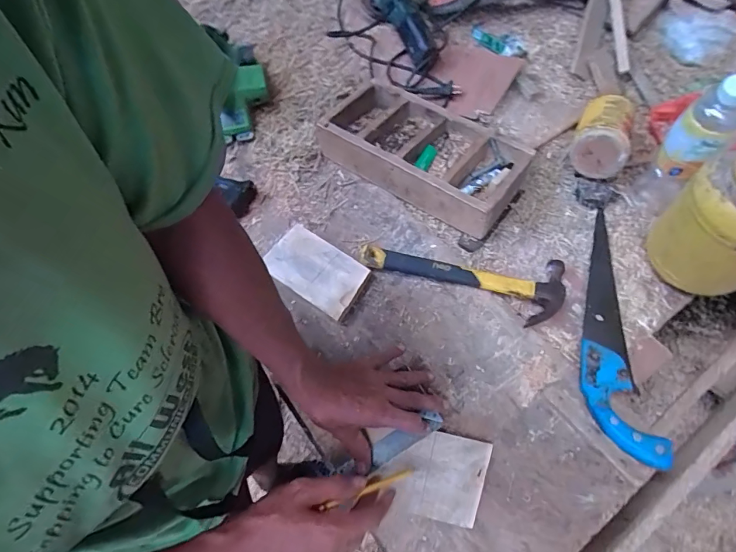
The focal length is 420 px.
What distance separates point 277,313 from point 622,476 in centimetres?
47.1

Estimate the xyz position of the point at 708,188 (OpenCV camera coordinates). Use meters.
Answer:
(0.452, -0.116, 0.520)

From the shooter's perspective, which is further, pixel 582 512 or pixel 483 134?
pixel 483 134

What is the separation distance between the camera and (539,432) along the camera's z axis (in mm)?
556

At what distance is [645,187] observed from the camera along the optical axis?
2.330ft

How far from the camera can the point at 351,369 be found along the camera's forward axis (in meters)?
0.54

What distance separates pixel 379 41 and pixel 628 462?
3.023ft

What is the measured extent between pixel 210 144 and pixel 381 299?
0.41 metres

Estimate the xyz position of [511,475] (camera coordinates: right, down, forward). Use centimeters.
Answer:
(19.1, 26.2, 54.0)

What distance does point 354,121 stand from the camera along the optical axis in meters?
0.86

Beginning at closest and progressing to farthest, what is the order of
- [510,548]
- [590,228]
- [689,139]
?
[510,548], [689,139], [590,228]

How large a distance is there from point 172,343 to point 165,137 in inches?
6.29

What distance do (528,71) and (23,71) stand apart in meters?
0.90

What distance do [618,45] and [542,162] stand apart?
289 millimetres

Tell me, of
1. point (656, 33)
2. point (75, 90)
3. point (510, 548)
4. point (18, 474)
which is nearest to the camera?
point (75, 90)

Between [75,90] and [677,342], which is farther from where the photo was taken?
[677,342]

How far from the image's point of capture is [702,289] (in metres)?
0.61

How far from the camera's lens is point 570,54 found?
0.84 m

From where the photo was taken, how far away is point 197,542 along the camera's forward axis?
0.38m

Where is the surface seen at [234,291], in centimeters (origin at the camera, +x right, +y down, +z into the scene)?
(-12.3, 1.5, 40.9)

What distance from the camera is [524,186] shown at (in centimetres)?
78.6

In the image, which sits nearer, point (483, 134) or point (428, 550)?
point (428, 550)

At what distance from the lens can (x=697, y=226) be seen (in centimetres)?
55.7
